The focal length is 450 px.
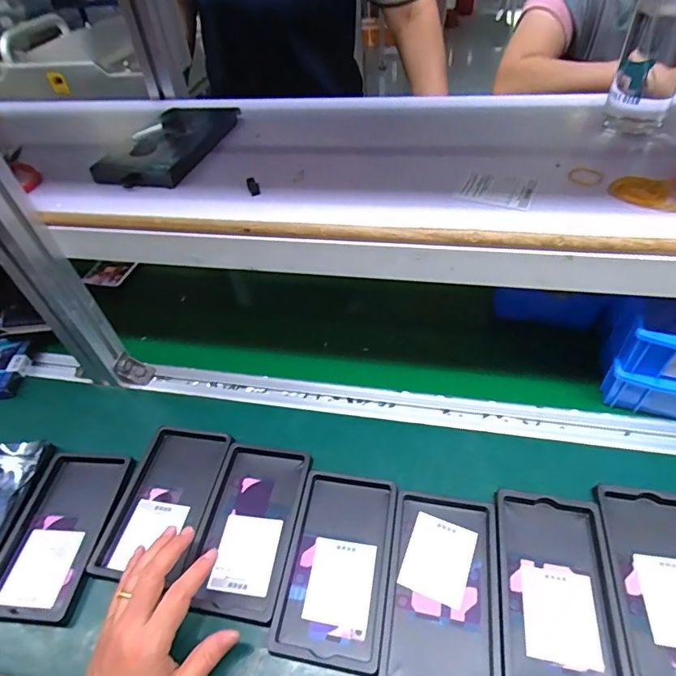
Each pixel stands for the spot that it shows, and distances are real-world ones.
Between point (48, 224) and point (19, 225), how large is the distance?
1.31 inches

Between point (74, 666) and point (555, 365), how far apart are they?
0.610 m

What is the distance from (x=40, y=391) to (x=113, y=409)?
0.116 metres

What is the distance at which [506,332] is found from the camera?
0.617 meters

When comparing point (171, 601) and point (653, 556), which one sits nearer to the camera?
point (171, 601)

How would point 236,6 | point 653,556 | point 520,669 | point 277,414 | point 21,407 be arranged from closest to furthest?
point 520,669
point 653,556
point 277,414
point 21,407
point 236,6

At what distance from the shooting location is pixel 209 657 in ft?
1.165

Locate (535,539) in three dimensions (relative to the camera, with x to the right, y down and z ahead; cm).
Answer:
(18.2, 18.6, 41.9)

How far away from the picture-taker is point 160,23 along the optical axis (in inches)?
23.59

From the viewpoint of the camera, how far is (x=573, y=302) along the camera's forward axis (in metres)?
0.583

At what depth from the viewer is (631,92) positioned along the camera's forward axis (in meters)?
0.445

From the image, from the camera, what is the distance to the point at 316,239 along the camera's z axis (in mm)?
406

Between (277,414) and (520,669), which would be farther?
(277,414)

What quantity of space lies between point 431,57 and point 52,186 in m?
0.688

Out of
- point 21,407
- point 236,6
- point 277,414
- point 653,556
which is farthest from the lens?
point 236,6

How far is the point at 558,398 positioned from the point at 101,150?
0.628 m

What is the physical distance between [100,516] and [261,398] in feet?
0.689

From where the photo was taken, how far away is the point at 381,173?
585 millimetres

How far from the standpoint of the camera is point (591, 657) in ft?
1.182

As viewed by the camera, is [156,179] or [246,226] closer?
[246,226]

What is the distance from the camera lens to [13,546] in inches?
17.94

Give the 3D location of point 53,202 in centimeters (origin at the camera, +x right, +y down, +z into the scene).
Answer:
(-28.7, -13.7, 46.0)

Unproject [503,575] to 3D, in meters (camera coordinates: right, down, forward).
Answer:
(0.145, 0.208, 0.397)
